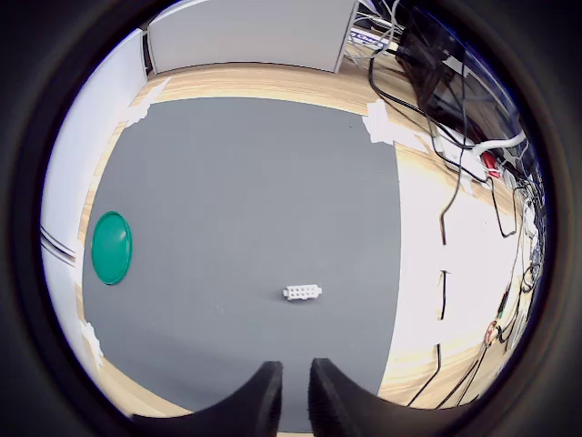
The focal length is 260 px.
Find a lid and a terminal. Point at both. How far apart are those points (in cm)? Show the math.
Lid: pixel (112, 248), depth: about 21.3 cm
Terminal: pixel (302, 291), depth: about 20.3 cm
Offset across the image: about 21.7 cm
Depth offset = 21.3 - 20.3 = 1.0 cm
Distance = sqrt(offset across the image^2 + depth offset^2) = sqrt(21.7^2 + 1.0^2) = 21.7 cm
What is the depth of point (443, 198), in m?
0.268
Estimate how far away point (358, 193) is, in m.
0.258
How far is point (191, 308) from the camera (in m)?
0.210
